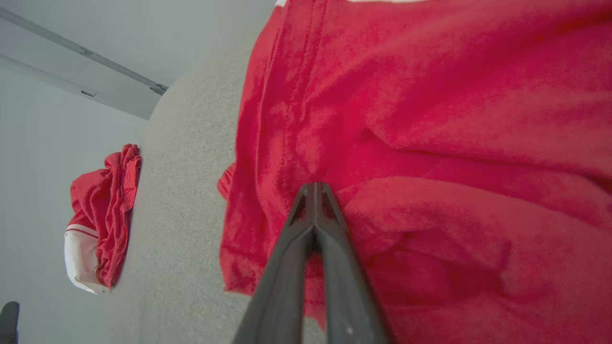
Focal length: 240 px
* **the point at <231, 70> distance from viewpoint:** 28.9 cm
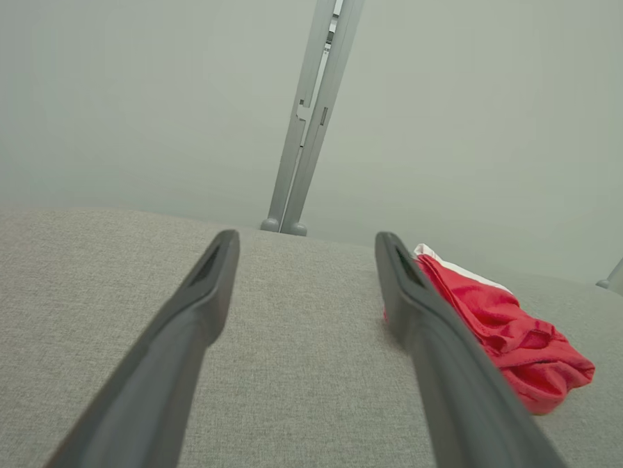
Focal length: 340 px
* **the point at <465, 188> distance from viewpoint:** 80.2 cm
